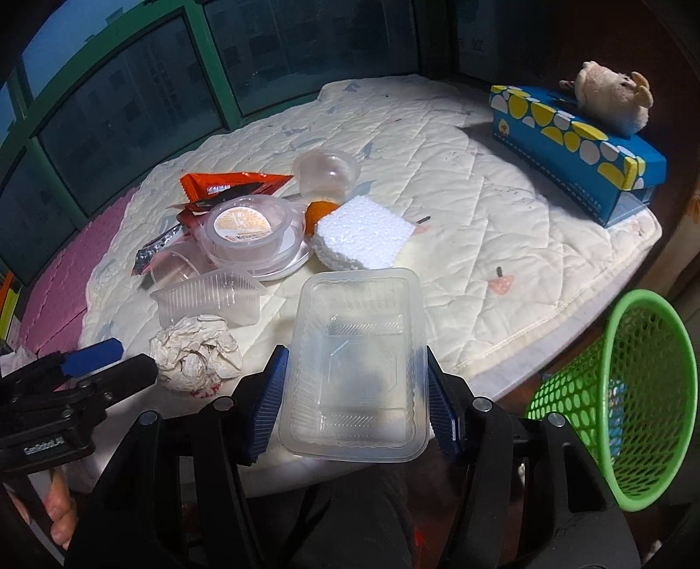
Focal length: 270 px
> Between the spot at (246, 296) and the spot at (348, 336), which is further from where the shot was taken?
the spot at (246, 296)
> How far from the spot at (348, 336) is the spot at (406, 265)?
9.8 centimetres
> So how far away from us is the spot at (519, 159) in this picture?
27.4 centimetres
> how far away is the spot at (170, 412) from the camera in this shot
16.1 centimetres
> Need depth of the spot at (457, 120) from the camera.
37.0 centimetres
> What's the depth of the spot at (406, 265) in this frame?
20.7 centimetres
